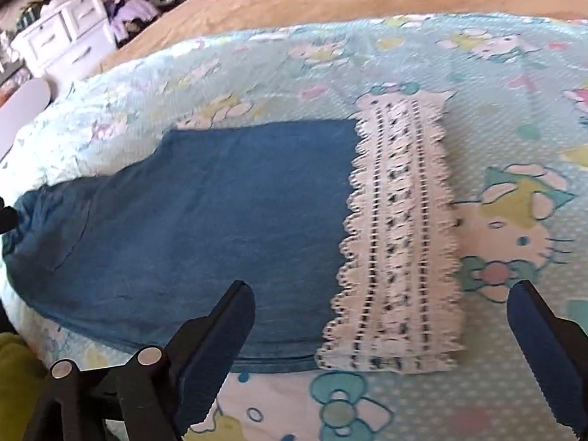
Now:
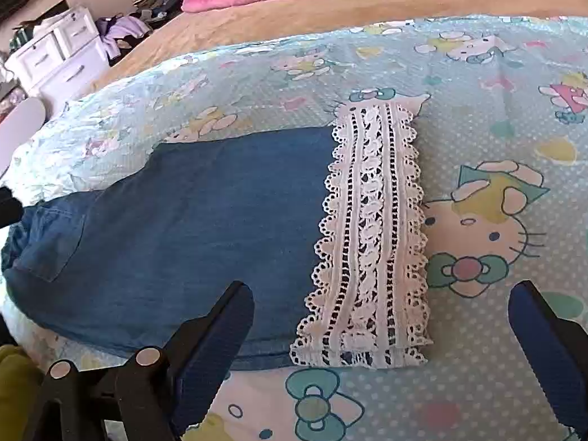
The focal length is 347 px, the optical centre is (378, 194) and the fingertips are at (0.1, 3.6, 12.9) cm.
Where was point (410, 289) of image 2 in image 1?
[443, 294]
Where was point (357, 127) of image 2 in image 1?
[383, 121]
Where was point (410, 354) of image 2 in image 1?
[441, 360]
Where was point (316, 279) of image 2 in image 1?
[342, 280]
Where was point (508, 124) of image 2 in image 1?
[534, 127]
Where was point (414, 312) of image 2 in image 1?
[448, 318]
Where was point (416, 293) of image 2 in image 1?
[451, 298]
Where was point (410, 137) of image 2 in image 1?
[439, 135]
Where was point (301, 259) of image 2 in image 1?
[326, 258]
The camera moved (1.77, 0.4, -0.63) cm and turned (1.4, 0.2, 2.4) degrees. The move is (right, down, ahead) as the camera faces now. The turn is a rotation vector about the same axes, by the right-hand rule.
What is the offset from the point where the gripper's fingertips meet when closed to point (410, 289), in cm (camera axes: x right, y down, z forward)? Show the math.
Same point in image 1: (443, 294)
Lens distortion: too large to triangulate
Depth by eye ≈ 17.8 cm
Right of the camera = (x - centre x) · depth / focal length = (410 - 378) · 17.8 / 347 = 1.6 cm
Down from the camera = (y - centre y) · depth / focal length = (289 - 194) · 17.8 / 347 = 4.9 cm
From the fingertips = (right, down, depth) - fingertips = (1.6, 4.9, 17.8) - (0.1, 3.6, 12.9) = (1.5, 1.3, 4.9) cm
Would closing now pinch that exact spot? no
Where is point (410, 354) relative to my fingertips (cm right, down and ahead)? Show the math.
Same point in image 1: (441, 360)
Lens distortion: too large to triangulate
Depth by eye ≈ 15.7 cm
Right of the camera ≈ 1.6 cm
Down from the camera ≈ 7.9 cm
From the fingertips = (right, down, depth) - fingertips = (1.6, 7.9, 15.7) - (0.1, 3.6, 12.9) = (1.5, 4.3, 2.8) cm
Would closing now pinch that exact spot? no
